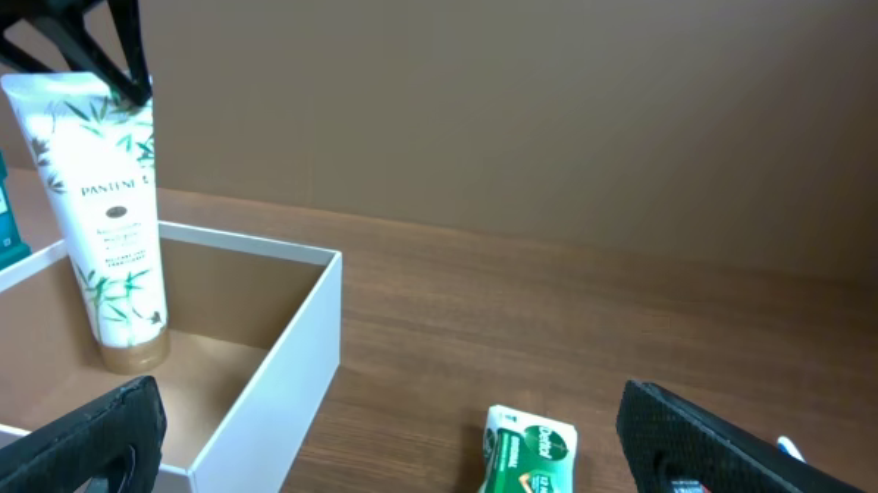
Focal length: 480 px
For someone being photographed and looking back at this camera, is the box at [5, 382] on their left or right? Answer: Right.
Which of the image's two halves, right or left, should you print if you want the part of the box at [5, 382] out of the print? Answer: Right.
